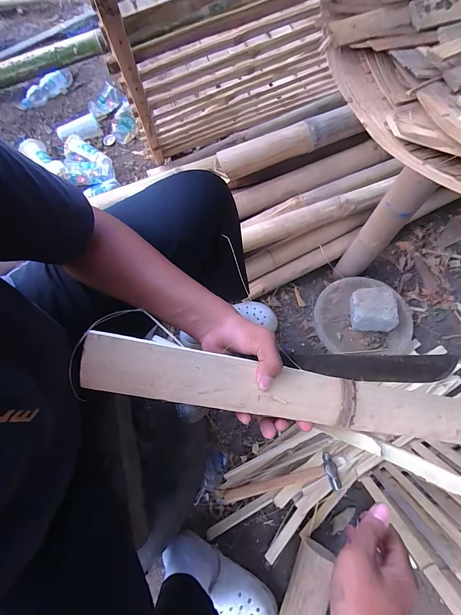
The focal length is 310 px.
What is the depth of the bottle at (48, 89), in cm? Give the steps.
Opposite edges: (16, 106), (72, 75)
True size across the line of sight: about 24.7 cm
Size in pixels = sqrt((72 - 16)^2 + (106 - 75)^2) = 64 px
Depth = focal length * true size / size in pixels = 310 * 24.7 / 64 = 119.6 cm
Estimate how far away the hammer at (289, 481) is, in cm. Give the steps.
Opposite edges: (222, 496), (341, 481)
True size across the line of sight: about 28.0 cm
Size in pixels = sqrt((341 - 222)^2 + (496 - 481)^2) = 120 px
Depth = focal length * true size / size in pixels = 310 * 28.0 / 120 = 72.3 cm
